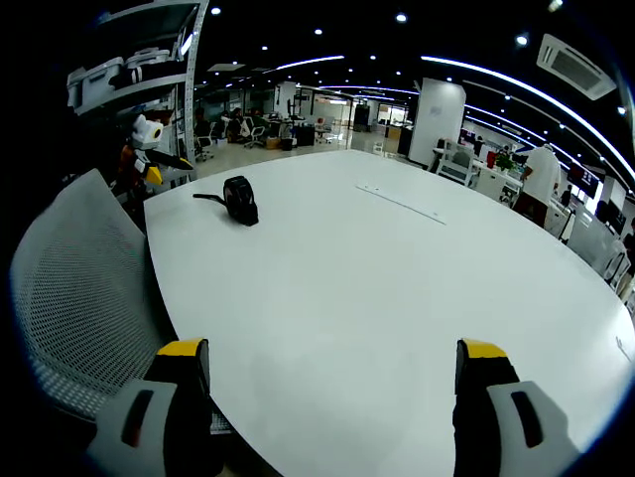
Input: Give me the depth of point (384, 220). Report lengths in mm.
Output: It's about 487 millimeters away.
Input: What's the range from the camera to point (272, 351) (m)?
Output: Its depth is about 0.211 meters.
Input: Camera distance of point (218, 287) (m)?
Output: About 0.276 meters.
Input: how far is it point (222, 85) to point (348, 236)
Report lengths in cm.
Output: The distance is about 754.2 centimeters.
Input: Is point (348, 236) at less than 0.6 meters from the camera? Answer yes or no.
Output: Yes
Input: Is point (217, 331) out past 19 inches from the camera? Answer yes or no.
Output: No
